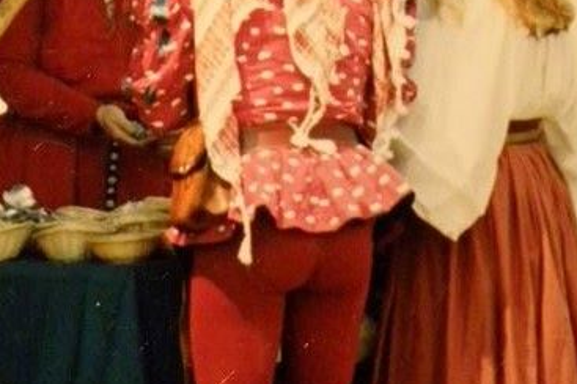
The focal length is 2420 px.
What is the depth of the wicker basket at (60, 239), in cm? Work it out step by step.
Edges: (35, 232), (94, 232)
Actual size ≈ 15.2 cm
Size in the image = 94 - 35 = 59 px
Distance = focal length × actual size / size in the image = 2420 × 15.2 / 59 = 623.5 cm
